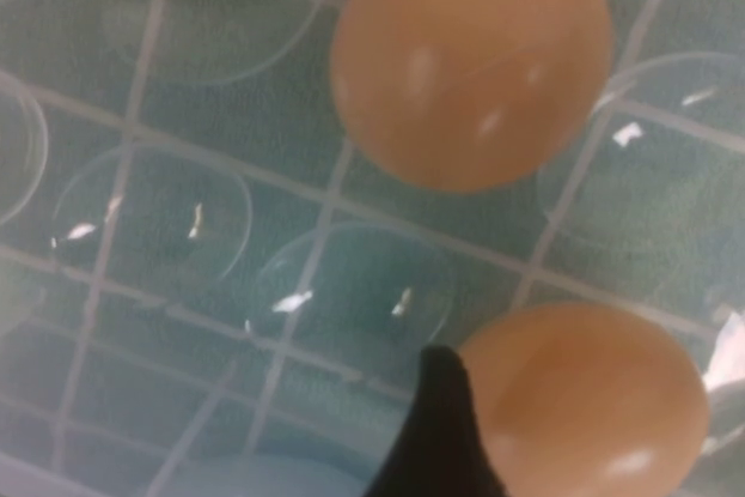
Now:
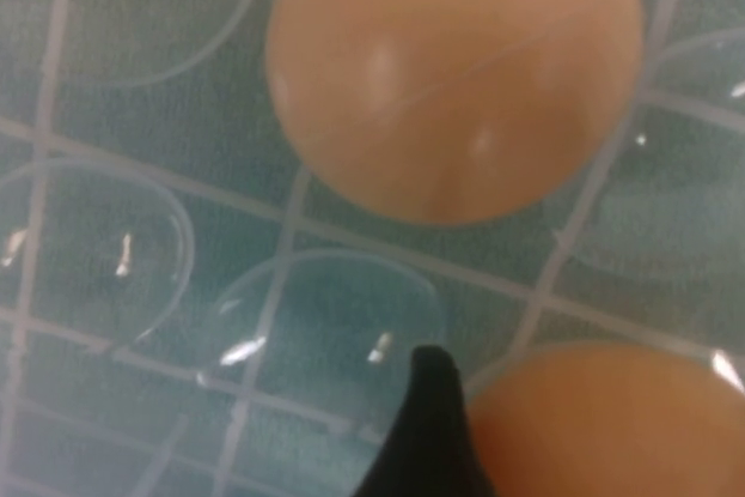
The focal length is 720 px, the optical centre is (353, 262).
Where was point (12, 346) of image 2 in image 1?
[86, 303]
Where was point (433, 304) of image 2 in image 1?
[444, 274]
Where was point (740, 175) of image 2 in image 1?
[694, 170]
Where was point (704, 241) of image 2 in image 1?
[666, 224]
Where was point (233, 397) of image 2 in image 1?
[272, 352]
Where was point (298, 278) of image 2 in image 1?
[333, 249]
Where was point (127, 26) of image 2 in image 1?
[207, 38]
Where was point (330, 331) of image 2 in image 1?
[358, 295]
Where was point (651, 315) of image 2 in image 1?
[622, 286]
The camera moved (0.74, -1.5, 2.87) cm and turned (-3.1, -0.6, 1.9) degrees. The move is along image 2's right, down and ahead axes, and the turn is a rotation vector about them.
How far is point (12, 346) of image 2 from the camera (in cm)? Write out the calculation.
Match in image 1: (86, 303)
Lens distortion: small
Without the rotation = (86, 303) rotated by (3.1, 0.6, -1.9) degrees = (96, 273)
Shift in x = 96 - 12 = 84 px
Pixels from centre = 96 - 353 = -257 px
Depth = (focal length × move right - pixels from centre × move ahead) / shift = (720 × 0.74 - (-257) × 2.87) / 84 = (532.8 - (-737.59)) / 84 = 1270.39 / 84 = 15.1 cm
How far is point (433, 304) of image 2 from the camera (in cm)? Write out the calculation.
Match in image 1: (444, 274)
Lens distortion: small
Without the rotation = (444, 274) rotated by (3.1, 0.6, -1.9) degrees = (451, 232)
Shift in y = 232 - 304 = -72 px
Pixels from centre = 232 - 262 = -30 px
Depth = (focal length × move down - pixels from centre × move ahead) / shift = (720 × (-1.5) - (-30) × 2.87) / (-72) = (-1080 - (-86.1)) / (-72) = -993.9 / (-72) = 13.8 cm
